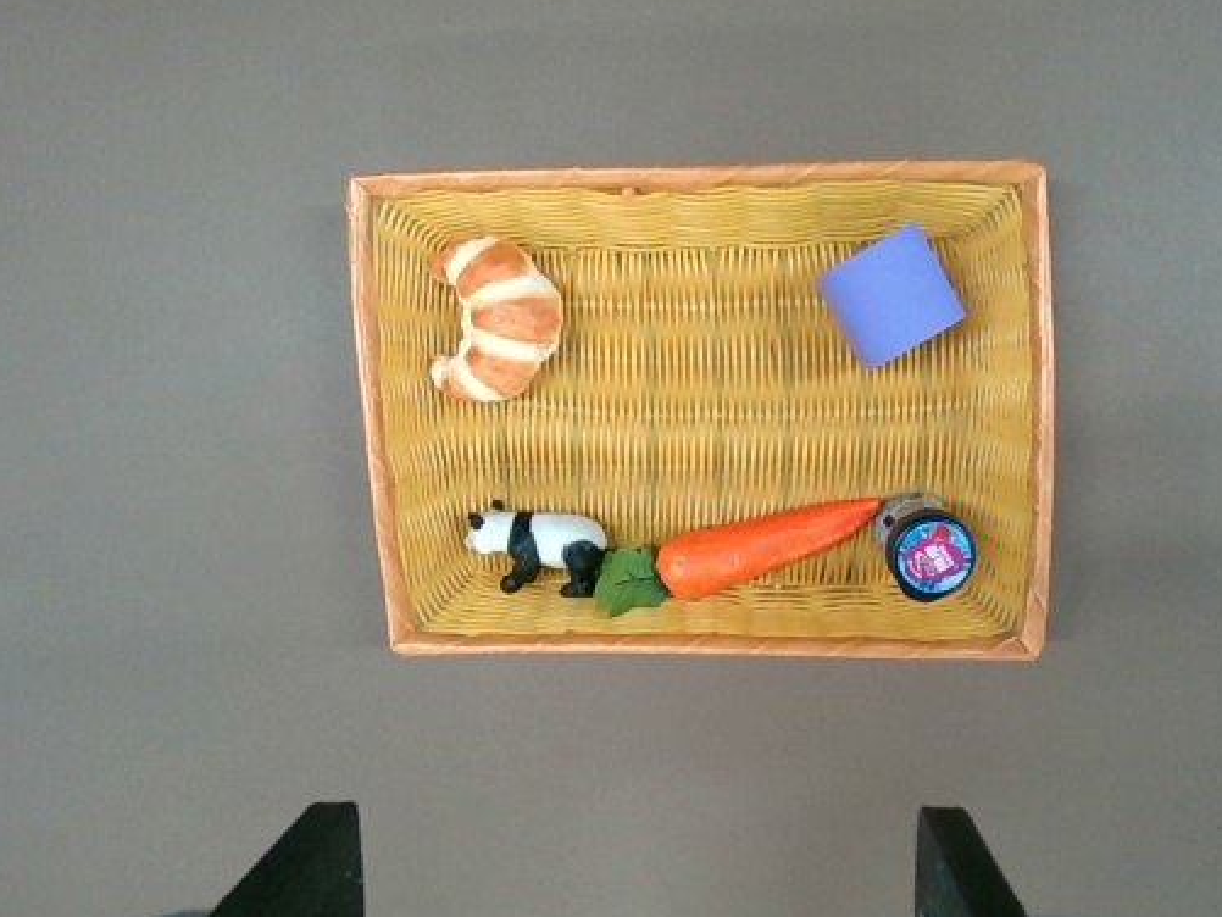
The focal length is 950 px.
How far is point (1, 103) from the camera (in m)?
0.602
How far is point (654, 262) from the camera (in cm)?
58.9
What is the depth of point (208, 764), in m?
0.661
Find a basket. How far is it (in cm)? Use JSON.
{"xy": [703, 396], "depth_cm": 59.9}
